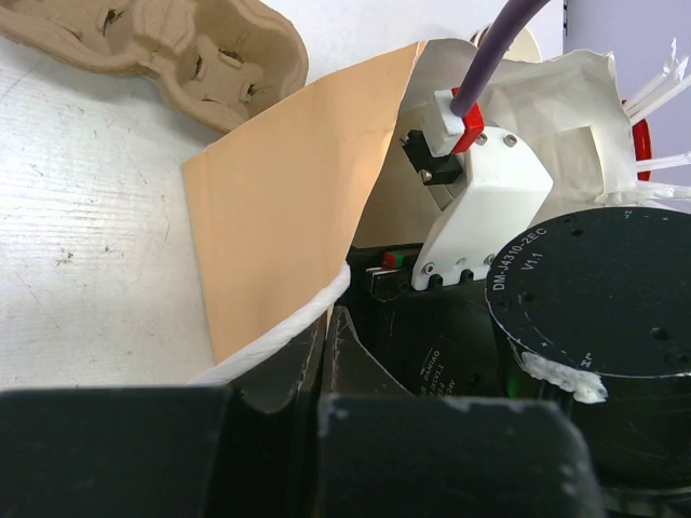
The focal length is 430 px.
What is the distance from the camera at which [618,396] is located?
0.08 m

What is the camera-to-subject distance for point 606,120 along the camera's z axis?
188 mm

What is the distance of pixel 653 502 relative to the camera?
101 mm

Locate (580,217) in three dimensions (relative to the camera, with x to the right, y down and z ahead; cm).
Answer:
(6.2, -1.2, 10.9)

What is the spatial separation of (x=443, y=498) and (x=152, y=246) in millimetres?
340

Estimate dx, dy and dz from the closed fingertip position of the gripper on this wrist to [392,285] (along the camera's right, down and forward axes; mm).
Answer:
(25, -8, 28)

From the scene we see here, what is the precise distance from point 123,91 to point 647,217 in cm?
34.5

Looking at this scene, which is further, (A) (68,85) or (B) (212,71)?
(B) (212,71)

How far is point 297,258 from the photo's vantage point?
18.7 cm

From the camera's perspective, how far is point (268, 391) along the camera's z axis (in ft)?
0.25

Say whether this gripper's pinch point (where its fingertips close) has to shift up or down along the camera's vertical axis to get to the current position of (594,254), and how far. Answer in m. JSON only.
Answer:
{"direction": "up", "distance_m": 0.019}

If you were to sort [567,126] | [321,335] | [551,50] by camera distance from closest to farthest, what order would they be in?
[321,335], [567,126], [551,50]

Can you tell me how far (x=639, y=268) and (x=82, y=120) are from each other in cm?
34.6

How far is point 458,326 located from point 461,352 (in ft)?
0.04

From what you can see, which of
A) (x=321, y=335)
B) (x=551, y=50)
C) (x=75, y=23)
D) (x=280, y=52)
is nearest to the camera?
(x=321, y=335)

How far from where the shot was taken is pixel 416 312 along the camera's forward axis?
0.598ft

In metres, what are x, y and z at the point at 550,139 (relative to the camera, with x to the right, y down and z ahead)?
(0.100, -0.060, 0.203)

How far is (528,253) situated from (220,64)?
32.0 cm

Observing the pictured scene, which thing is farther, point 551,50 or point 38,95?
point 551,50

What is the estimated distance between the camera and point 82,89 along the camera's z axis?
0.995 feet

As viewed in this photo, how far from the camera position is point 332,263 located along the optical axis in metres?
0.16

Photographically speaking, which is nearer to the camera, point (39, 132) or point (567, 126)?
point (567, 126)

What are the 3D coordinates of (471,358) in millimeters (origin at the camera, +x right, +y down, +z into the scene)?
(49, 36, 162)

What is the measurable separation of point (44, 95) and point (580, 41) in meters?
0.75

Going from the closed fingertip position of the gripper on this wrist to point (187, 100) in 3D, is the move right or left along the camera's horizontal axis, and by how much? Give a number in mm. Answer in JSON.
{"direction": "left", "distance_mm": 103}

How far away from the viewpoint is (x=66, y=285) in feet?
0.98

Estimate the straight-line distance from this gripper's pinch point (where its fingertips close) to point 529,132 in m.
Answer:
0.14
